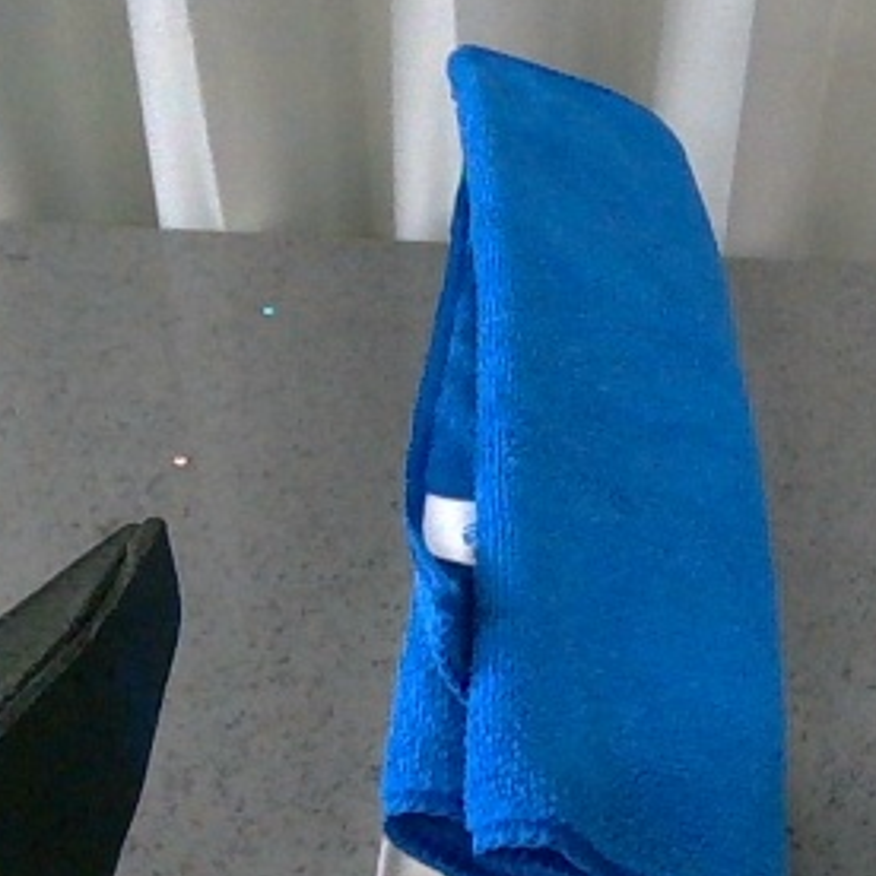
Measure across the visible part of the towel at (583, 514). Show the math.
Physical size ≈ 10.0 cm
Endpoints: (405, 503), (769, 527)
Size in pixels = √((769 − 405)² + (527 − 503)²) = 365 px
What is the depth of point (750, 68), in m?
0.655
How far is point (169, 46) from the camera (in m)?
0.650
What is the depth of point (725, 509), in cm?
34.5
